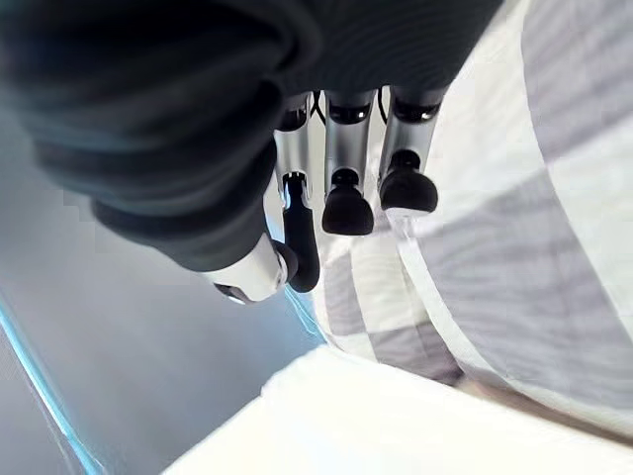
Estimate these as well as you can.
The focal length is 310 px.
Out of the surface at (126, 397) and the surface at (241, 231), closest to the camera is the surface at (241, 231).
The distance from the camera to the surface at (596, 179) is 23.0 cm.
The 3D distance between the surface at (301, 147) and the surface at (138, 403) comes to 123.9 cm.
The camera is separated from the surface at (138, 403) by 108.5 cm.
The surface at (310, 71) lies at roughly 6.8 cm from the camera.
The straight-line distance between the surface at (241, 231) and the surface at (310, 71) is 4.3 cm.
